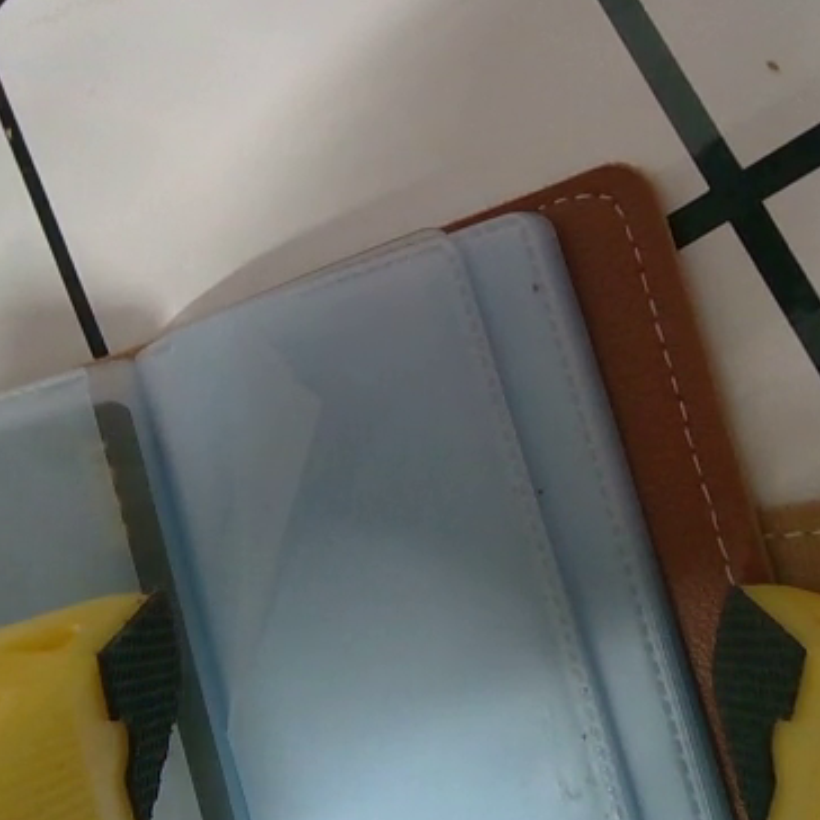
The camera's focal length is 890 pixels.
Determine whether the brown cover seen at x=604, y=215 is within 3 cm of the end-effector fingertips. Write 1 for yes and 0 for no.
0
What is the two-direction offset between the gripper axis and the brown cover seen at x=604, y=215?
1.8 cm right; 3.7 cm up
